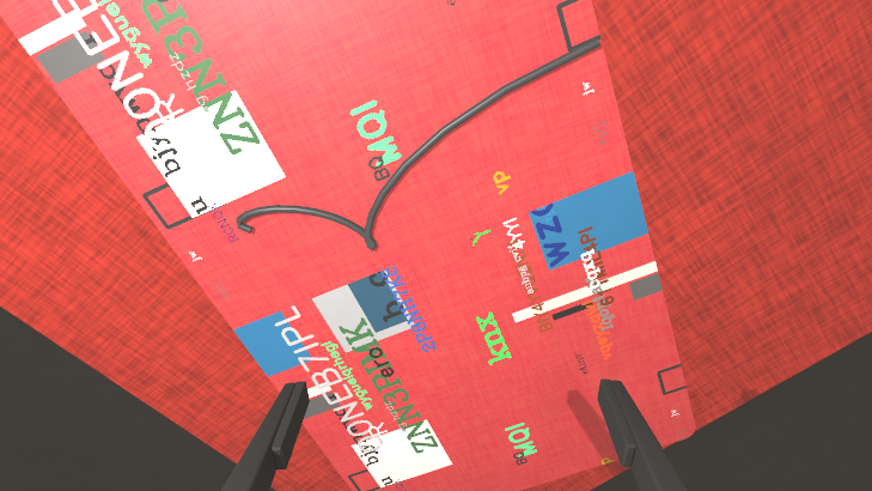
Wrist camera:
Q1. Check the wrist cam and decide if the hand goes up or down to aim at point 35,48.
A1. up

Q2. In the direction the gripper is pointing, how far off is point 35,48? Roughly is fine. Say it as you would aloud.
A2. twenty centimetres

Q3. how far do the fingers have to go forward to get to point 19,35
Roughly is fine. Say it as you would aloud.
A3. twenty centimetres

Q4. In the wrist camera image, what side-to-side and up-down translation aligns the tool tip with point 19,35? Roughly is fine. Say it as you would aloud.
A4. twenty-four centimetres to the left, seven centimetres up

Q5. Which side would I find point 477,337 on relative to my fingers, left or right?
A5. right

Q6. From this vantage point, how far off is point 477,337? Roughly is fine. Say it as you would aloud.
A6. thirty-eight centimetres

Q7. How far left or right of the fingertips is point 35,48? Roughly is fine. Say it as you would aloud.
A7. twenty-three centimetres to the left

